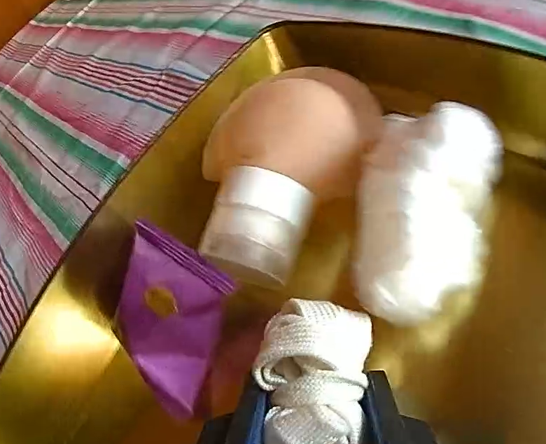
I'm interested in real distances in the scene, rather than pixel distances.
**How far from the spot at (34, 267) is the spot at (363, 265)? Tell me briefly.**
Approximately 8.5 inches.

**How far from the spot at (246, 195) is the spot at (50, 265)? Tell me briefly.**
Approximately 6.2 inches.

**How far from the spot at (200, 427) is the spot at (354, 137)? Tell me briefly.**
Approximately 4.9 inches.

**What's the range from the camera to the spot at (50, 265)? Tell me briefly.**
About 9.3 inches.

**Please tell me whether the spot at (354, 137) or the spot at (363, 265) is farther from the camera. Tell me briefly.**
Probably the spot at (354, 137).

